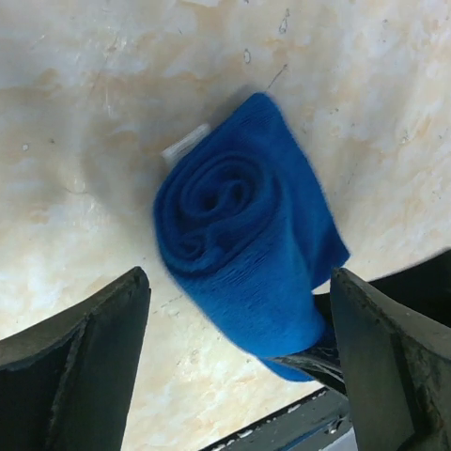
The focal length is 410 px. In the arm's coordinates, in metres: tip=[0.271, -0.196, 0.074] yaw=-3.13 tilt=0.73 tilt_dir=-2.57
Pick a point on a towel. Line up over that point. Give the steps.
Towel: at (250, 243)
Where the gripper would land: (183, 234)
Offset right in the image ≈ 0.020 m
Offset up in the image ≈ -0.001 m
Image right, in the arm's axes = (cos(yaw), sin(yaw)) = (cos(-3.13), sin(-3.13)) = (-1.000, -0.012)
Image up, in the arm's axes = (-sin(yaw), cos(yaw)) = (0.012, -1.000)
Move = offset right · image right + offset up · image up = 0.020 · (-1.000, -0.012) + (-0.001) · (0.012, -1.000) = (-0.020, 0.001) m
Goal = tip + move = (0.271, -0.196) + (-0.020, 0.001) = (0.251, -0.195) m
Distance to move = √((-0.020)² + 0.001²) = 0.02002 m
Lined up before moving (within 0.02 m)? 0.02002 ≥ 0.02, so no
